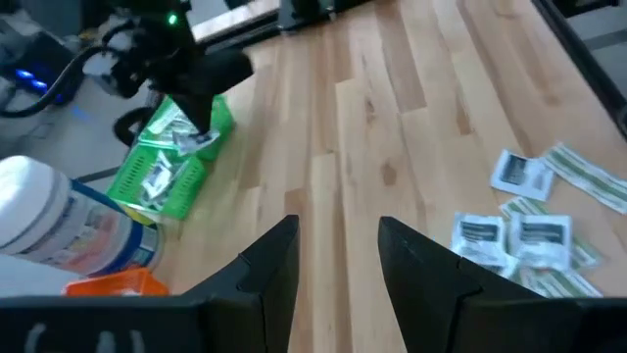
[request] To place a caption next to the green-and-white strip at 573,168 outside the gap between the green-and-white strip and the gripper, should it sit to the left or right of the green-and-white strip?
[reply] Right
[request] Suppose a robot must pull the square white packet at 521,177, not push it, so it lines up with the image centre. Which side of the square white packet at 521,177 should the gripper hold, right or left?
[reply] Left
[request] For the green-and-white strip to switch to the other side of the gripper, must it move left or right in the camera's view?
[reply] Left
[request] Suppose two grippers wait at opposite side edges of the image. Which one, right or left, has the shorter reach to the orange bin at 133,282?
[reply] Left
